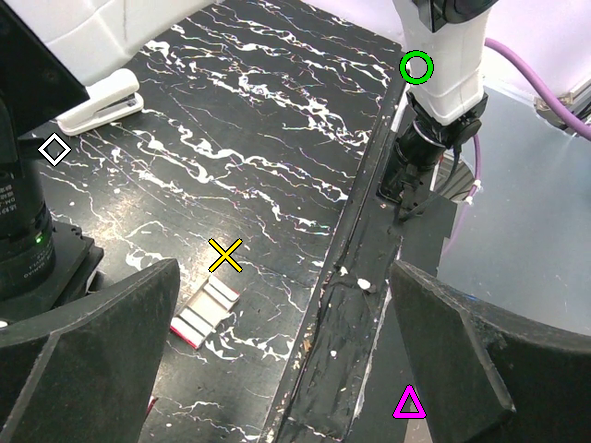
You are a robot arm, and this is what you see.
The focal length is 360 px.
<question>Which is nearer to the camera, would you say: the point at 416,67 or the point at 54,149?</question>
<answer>point at 416,67</answer>
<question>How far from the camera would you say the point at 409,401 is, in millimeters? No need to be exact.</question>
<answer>379</answer>
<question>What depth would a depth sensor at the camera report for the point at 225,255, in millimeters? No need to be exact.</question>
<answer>412</answer>
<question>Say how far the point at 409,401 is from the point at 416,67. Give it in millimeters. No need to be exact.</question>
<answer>337</answer>
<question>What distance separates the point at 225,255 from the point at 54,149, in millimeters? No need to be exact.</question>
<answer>245</answer>
